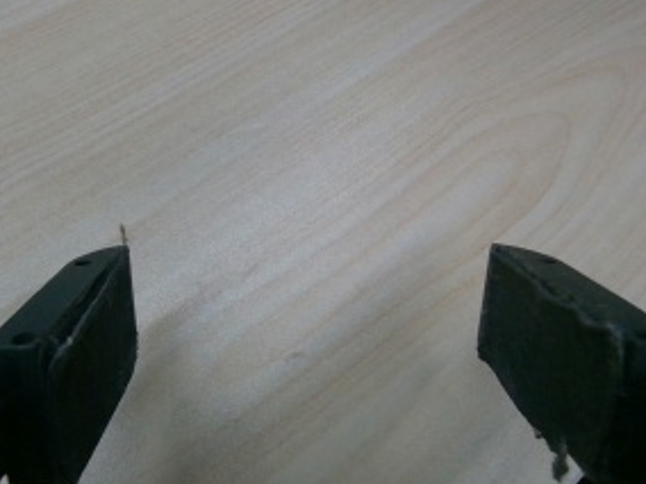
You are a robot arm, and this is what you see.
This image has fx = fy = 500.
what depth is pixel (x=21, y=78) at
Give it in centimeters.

Around 13.6 centimeters.

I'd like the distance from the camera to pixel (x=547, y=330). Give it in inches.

Around 3.1 inches.

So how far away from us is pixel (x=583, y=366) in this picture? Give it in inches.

Around 2.8 inches.

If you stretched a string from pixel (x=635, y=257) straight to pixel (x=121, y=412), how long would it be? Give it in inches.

Around 5.2 inches.

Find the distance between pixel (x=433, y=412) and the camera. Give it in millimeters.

Around 115 millimeters.

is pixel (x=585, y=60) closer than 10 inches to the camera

Yes.

